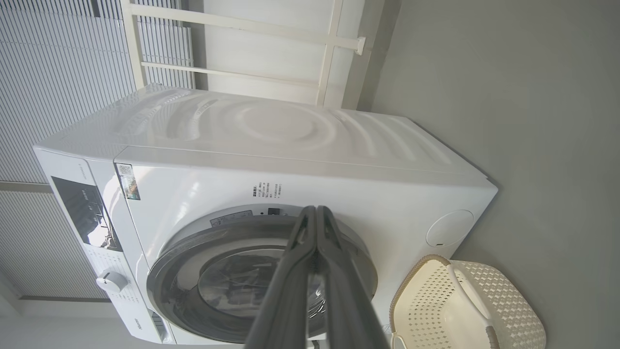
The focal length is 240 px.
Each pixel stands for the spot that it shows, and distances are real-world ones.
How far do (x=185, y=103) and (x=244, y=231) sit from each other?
16.67 inches

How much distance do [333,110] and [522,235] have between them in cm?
58.6

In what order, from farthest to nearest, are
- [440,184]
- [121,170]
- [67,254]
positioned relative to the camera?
[67,254], [440,184], [121,170]

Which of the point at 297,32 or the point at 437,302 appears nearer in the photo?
the point at 437,302

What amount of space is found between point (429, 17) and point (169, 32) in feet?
3.646

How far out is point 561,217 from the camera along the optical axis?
1.247 feet

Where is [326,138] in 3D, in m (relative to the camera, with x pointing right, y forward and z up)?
(0.045, 0.554, 0.125)

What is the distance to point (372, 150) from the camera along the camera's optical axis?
0.542m

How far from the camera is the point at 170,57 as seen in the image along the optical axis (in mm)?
1157

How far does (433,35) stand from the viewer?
0.746 metres

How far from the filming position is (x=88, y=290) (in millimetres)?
2001

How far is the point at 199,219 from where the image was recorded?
434 mm

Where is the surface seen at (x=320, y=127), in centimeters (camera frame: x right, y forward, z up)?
(3.4, 61.9, 16.9)

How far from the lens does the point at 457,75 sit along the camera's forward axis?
2.089 ft

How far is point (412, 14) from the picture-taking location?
86.4cm

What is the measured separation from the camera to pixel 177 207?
414mm

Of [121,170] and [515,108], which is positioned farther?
[515,108]

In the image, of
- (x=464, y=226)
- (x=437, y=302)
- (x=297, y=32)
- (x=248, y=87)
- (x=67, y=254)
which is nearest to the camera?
(x=464, y=226)

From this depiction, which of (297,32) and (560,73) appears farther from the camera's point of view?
(297,32)

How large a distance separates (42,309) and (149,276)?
8.541 feet

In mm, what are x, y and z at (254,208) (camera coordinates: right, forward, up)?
(-94, 427, -28)

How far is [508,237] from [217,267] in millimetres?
598

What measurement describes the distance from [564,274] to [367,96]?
3.271ft
